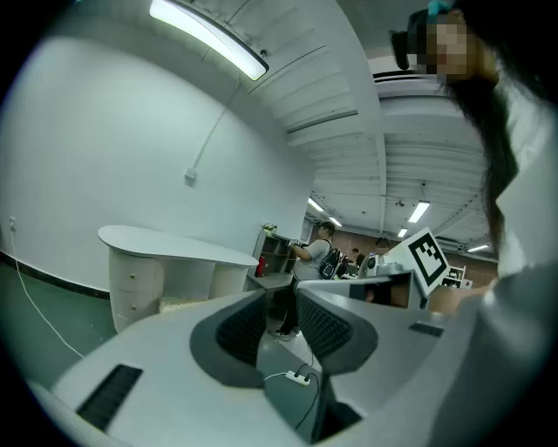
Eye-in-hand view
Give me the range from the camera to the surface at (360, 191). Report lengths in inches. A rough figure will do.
101 inches
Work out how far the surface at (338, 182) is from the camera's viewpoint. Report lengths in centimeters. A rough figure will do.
258 centimeters
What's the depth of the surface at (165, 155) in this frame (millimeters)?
816 millimeters
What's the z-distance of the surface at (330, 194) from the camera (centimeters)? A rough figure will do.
315 centimeters
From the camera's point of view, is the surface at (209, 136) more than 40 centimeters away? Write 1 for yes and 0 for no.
1
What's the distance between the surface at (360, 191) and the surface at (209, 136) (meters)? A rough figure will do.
2.87 meters
